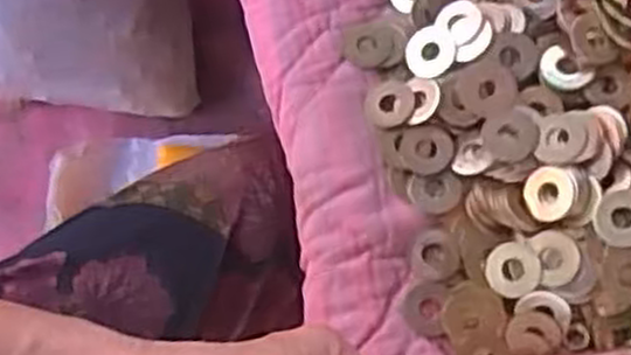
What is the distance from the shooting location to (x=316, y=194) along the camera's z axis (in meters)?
0.443

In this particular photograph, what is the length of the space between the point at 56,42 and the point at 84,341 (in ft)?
1.802

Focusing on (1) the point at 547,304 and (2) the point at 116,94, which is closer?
(1) the point at 547,304

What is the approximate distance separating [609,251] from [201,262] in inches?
7.53

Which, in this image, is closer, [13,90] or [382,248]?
[382,248]

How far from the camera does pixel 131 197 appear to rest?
491 mm

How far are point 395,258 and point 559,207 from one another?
7.8 centimetres

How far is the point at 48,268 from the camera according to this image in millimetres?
476

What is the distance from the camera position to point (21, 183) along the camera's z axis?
1.046 meters

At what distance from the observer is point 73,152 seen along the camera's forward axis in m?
0.962

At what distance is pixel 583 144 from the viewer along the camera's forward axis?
16.69 inches

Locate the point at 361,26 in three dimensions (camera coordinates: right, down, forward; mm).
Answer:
(23, -77, 471)

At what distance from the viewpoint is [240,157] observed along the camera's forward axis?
0.473m

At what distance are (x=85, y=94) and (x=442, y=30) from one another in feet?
1.778

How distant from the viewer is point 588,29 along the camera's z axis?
1.455 feet

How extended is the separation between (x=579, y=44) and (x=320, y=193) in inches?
5.53

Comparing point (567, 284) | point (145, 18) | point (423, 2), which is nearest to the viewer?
point (567, 284)

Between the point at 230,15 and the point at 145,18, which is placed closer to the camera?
the point at 145,18

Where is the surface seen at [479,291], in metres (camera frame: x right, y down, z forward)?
(0.076, 0.053, 0.434)

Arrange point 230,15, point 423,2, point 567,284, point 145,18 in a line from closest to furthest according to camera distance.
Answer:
1. point 567,284
2. point 423,2
3. point 145,18
4. point 230,15

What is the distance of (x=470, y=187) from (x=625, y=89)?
0.086 metres

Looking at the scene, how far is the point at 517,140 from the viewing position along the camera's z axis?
0.435 meters

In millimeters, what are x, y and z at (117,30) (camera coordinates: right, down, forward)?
(-187, -139, 861)
